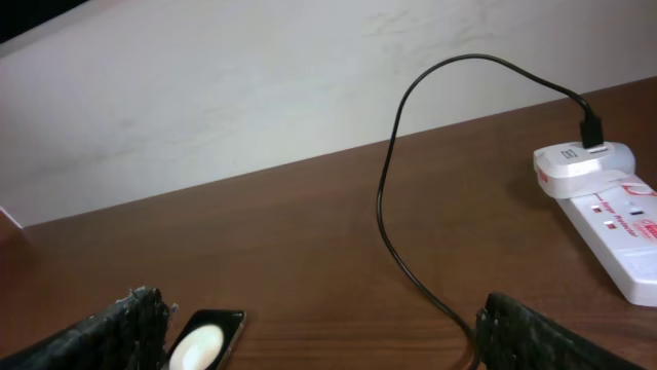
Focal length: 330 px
Q: Depth of the pale wall at 258,94 from the viewer?
(a) 293 millimeters
(b) 2643 millimeters
(c) 1269 millimeters
(d) 609 millimeters
A: (d) 609 millimeters
Q: Compute the depth of point 339,58 in camera coordinates.
(a) 54 millimeters
(b) 557 millimeters
(c) 256 millimeters
(d) 118 millimeters
A: (b) 557 millimeters
Q: In this picture, how far from the camera is point 294,305?
(a) 33 millimeters
(b) 156 millimeters
(c) 72 millimeters
(d) 338 millimeters
A: (d) 338 millimeters
Q: Which of point 99,135 and point 371,114 is the camera farther from?
(a) point 371,114
(b) point 99,135
A: (b) point 99,135
Q: Distance from camera: which is greater, point 619,336 or point 93,147?
(a) point 93,147
(b) point 619,336
A: (a) point 93,147
Q: Distance from point 108,76 to the pale wall at 258,94?
(a) 299 millimeters
(b) 161 millimeters
(c) 47 millimeters
(d) 87 millimeters
A: (a) 299 millimeters
Q: What's the camera's distance to point 108,76?
(a) 636 millimeters
(b) 136 millimeters
(c) 381 millimeters
(d) 228 millimeters
A: (a) 636 millimeters
